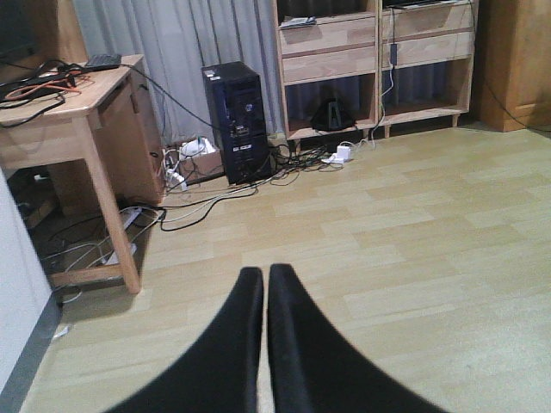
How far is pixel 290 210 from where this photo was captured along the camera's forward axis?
2.083m

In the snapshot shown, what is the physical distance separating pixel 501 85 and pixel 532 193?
915mm

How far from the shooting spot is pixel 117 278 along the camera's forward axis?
162.4 cm

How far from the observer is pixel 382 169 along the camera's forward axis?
2377 millimetres

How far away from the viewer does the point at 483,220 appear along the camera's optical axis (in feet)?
5.873

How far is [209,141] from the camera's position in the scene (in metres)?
2.646

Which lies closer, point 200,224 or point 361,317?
point 361,317

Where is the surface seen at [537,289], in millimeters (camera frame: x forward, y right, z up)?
(1389, 884, -328)

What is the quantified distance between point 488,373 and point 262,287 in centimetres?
127.5

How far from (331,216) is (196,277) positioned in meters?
0.689

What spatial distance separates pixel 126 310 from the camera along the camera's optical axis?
1455mm

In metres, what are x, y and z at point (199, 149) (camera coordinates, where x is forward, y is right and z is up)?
(2.523, -0.390, 0.233)

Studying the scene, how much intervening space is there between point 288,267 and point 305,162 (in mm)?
2484

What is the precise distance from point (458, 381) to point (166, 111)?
2085 millimetres

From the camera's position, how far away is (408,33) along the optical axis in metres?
2.474

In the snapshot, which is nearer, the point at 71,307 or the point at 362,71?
the point at 71,307

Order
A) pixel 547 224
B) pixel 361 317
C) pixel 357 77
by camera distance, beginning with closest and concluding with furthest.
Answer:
pixel 361 317
pixel 547 224
pixel 357 77

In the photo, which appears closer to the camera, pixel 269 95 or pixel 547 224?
pixel 547 224

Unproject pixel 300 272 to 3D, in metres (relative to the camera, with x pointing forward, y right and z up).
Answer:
(1.627, 0.134, -0.321)

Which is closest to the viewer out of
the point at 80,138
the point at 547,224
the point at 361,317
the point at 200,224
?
the point at 80,138

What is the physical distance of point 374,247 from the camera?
5.622ft

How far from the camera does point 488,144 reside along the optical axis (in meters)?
2.490

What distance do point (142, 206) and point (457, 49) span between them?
201.6 cm
